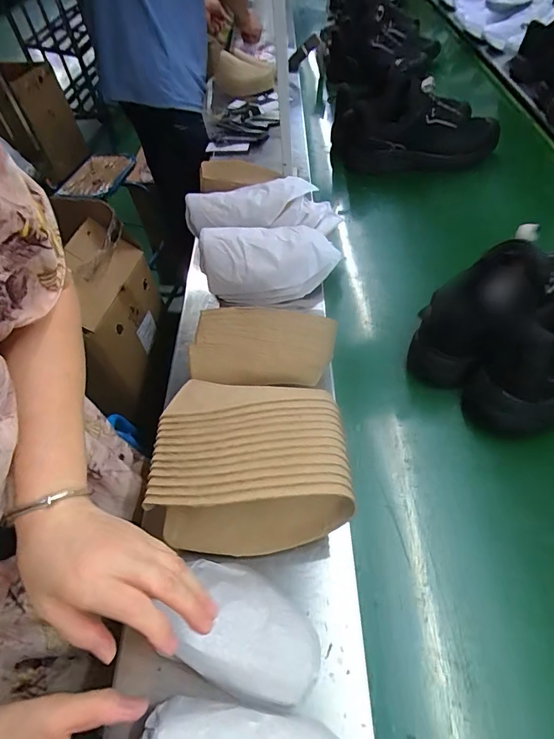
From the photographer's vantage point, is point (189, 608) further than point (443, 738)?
No

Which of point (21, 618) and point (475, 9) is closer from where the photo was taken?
point (21, 618)

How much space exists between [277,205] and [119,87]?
3.310 feet

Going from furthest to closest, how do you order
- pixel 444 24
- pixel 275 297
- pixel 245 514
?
pixel 444 24 > pixel 275 297 > pixel 245 514

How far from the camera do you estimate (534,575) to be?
17.72 inches

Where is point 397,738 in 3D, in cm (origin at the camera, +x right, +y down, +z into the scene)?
(10.7, 33.0, 37.9)

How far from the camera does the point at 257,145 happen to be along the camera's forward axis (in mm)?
1033

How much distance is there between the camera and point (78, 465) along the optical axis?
34.2cm

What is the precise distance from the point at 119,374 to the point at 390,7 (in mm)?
1216

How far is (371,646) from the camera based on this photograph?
0.420 metres

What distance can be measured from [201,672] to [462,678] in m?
0.243

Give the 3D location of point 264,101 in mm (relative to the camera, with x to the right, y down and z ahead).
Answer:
(-32, -681, 1079)

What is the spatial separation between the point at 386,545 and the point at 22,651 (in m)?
0.473

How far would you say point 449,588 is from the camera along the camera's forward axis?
44.8cm

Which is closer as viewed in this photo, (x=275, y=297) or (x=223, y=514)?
(x=223, y=514)

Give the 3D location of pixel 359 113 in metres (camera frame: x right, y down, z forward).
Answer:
(0.190, -0.586, 0.971)

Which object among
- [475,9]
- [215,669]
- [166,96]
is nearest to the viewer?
[215,669]

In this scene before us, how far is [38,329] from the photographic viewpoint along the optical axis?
0.349m

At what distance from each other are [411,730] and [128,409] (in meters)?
0.902

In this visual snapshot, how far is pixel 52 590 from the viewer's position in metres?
0.278

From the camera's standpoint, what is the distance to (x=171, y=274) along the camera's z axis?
1911mm

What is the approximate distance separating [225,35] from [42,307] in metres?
1.654

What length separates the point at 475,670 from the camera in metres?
0.403
